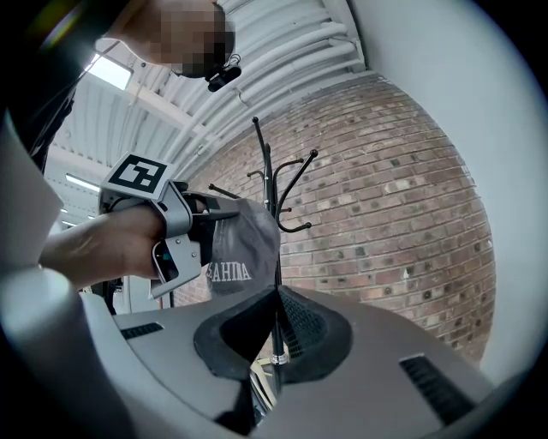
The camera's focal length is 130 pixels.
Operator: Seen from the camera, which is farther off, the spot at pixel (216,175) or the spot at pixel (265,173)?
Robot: spot at pixel (216,175)
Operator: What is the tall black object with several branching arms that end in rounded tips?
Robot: It is a coat stand.
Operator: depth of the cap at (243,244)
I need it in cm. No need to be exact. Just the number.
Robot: 20
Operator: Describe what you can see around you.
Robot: A person with a blurred face leans in from the upper left, and a hand-held gripper with a square black-and-white marker is holding a grey cap beside a black coat stand. Behind the stand is a brick wall next to a plain pale wall, under a white ceiling with pipes and lights. Your own grey and black gripper jaws are in the foreground.
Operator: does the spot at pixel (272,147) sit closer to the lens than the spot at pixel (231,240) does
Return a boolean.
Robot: false
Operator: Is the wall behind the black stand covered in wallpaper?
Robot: No, that wall is made of brick.
